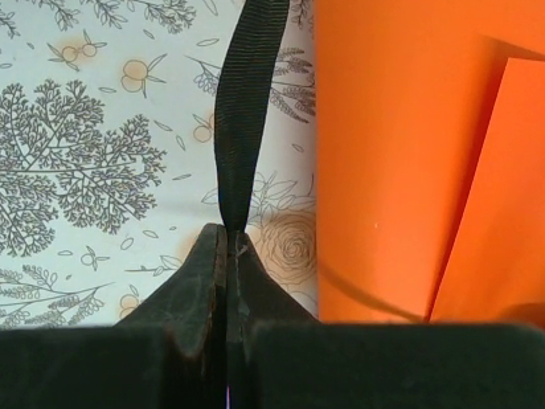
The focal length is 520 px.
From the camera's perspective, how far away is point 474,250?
0.252 m

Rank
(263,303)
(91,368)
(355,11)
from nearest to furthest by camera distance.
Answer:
1. (91,368)
2. (263,303)
3. (355,11)

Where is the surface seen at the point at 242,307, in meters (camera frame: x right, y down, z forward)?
(-0.005, 0.017, 0.089)

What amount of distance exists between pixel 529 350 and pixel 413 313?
22.8 centimetres

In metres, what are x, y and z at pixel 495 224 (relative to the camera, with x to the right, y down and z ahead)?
(0.103, 0.009, 0.253)

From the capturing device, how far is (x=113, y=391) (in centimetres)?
3.1

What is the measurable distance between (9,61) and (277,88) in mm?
127

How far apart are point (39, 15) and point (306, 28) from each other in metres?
0.128

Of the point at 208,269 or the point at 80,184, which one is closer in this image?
the point at 208,269

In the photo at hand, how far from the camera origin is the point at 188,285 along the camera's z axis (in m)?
0.099

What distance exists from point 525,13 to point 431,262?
11.5 centimetres

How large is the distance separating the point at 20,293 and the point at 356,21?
0.197 metres

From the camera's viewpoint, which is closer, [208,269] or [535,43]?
[208,269]

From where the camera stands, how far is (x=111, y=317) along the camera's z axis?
0.256 metres

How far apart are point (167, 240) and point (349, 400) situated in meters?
0.233

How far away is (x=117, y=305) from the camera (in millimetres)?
256

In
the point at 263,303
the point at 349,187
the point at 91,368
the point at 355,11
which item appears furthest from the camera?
the point at 349,187

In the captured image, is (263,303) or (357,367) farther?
(263,303)

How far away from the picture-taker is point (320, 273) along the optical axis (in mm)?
262

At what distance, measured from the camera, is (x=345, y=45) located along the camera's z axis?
0.725 ft

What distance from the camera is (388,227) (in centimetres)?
23.8

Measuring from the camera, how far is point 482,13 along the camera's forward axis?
0.719ft

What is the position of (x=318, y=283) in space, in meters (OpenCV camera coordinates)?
(0.022, 0.040, 0.267)
